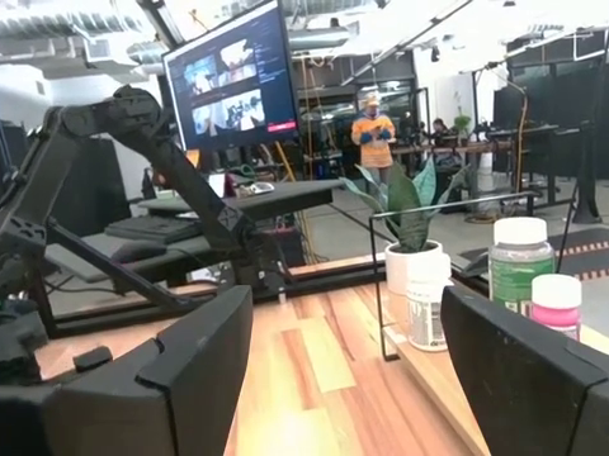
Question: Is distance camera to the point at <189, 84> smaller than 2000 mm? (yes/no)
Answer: yes

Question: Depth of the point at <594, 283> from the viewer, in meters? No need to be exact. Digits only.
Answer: 2.49

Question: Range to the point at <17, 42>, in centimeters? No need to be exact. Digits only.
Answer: 415

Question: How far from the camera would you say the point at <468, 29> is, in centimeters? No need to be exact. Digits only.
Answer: 466

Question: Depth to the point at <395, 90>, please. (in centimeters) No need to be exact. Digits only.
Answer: 488

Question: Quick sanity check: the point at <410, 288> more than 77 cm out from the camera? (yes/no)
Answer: no

